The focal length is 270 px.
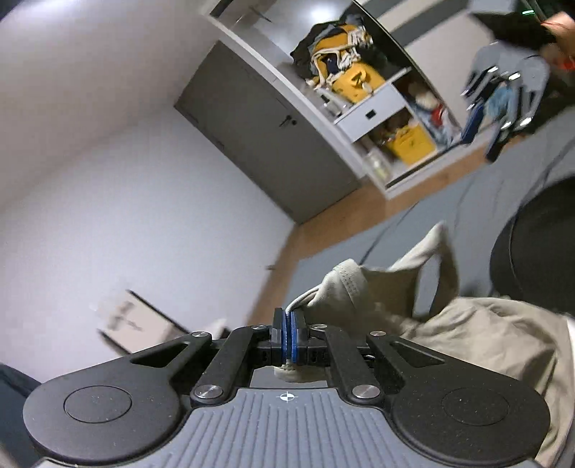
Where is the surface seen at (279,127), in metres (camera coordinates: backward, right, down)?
(-2.415, -0.057, -1.172)

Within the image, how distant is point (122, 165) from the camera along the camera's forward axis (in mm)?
1786

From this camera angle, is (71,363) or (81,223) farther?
(81,223)

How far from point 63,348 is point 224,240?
1537 millimetres

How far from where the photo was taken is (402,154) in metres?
1.849

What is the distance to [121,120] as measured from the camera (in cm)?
179.6

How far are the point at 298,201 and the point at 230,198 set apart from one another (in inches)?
30.35

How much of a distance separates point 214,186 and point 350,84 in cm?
150.0

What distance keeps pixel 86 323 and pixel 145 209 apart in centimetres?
94.9

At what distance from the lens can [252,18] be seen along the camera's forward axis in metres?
1.689

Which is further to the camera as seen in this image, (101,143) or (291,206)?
(291,206)

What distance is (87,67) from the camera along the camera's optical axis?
91.9 cm

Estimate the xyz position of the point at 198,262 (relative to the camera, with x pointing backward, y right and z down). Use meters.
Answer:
(-1.972, -0.660, 0.096)

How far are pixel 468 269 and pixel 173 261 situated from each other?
180.4 centimetres

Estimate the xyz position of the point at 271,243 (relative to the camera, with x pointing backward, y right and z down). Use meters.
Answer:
(-2.651, -0.139, -0.062)

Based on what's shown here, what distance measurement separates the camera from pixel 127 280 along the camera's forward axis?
4.974 feet

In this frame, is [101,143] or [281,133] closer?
[101,143]

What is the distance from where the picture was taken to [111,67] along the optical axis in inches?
44.03

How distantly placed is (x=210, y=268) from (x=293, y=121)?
5.007ft

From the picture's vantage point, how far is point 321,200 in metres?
2.802

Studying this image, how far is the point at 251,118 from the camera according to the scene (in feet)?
7.917

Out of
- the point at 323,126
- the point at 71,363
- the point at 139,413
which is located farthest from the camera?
the point at 323,126

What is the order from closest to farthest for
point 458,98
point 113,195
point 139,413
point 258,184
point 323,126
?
1. point 139,413
2. point 458,98
3. point 113,195
4. point 323,126
5. point 258,184
